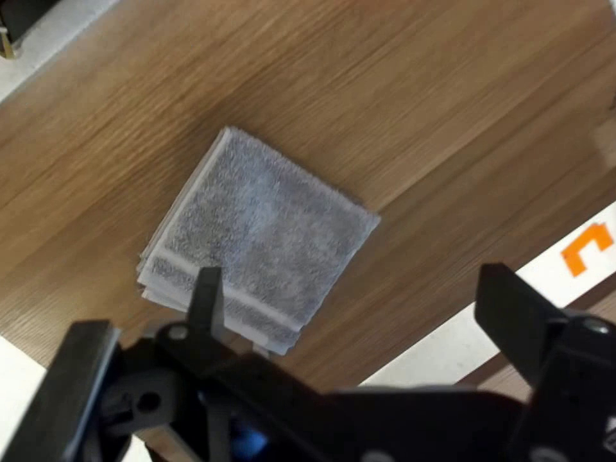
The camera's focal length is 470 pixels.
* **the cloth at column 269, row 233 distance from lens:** 16.9 inches.
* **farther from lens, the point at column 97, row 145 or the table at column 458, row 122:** The table at column 458, row 122.
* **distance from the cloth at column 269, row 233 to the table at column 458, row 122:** 8.0 inches.
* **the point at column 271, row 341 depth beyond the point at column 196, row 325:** 13.2 inches.
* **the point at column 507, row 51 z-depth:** 17.0 inches.
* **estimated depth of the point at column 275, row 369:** 3.7 inches.
